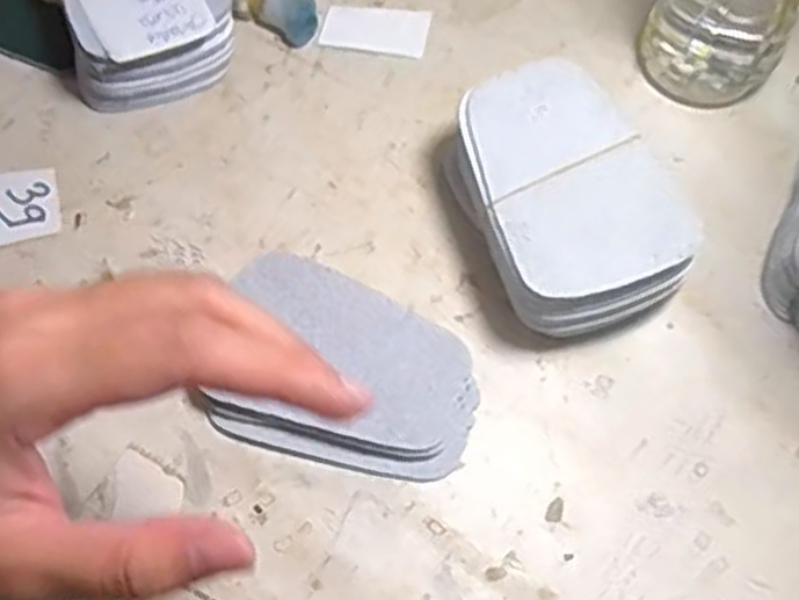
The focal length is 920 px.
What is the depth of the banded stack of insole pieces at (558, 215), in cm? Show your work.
Endpoints: (503, 73), (628, 318)
Actual size ≈ 11.4 cm
Apparent size = √((628 - 503)² + (318 - 73)²) = 275 px
Depth = focal length · actual size / apparent size = 920 · 11.4 / 275 = 38.1 cm
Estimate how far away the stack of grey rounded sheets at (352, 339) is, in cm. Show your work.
Endpoints: (200, 392), (460, 462)
Actual size ≈ 10.9 cm
Apparent size = √((460 - 200)² + (462 - 392)²) = 269 px
Depth = focal length · actual size / apparent size = 920 · 10.9 / 269 = 37.3 cm
